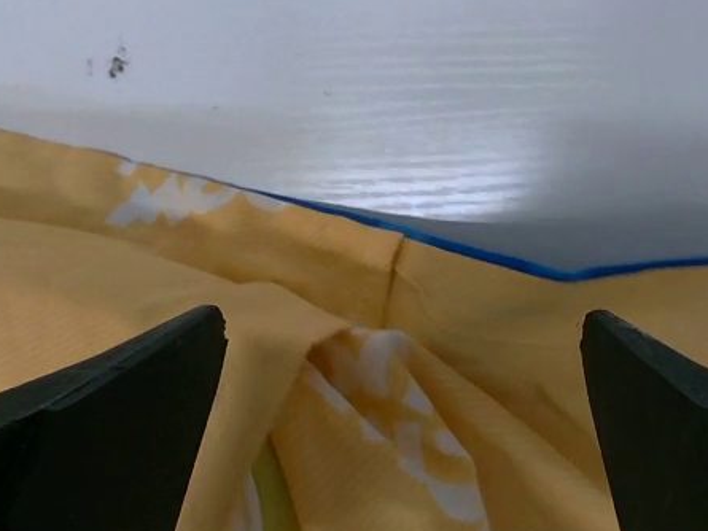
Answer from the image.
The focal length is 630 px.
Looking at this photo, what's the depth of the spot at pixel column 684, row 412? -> The spot at pixel column 684, row 412 is at a depth of 8.7cm.
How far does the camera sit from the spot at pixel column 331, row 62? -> The z-distance from the camera to the spot at pixel column 331, row 62 is 21.1cm.
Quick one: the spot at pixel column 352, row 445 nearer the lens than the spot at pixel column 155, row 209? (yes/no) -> Yes.
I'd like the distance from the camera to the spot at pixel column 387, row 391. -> The camera is separated from the spot at pixel column 387, row 391 by 17.1cm.
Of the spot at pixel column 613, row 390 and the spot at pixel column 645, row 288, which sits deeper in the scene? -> Between the spot at pixel column 613, row 390 and the spot at pixel column 645, row 288, the object deeper in the scene is the spot at pixel column 645, row 288.
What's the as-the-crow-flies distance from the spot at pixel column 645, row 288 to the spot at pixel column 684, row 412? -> The spot at pixel column 645, row 288 and the spot at pixel column 684, row 412 are 9.4cm apart.
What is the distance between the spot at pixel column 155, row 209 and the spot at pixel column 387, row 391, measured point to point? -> The distance separating the spot at pixel column 155, row 209 and the spot at pixel column 387, row 391 is roughly 13.5cm.
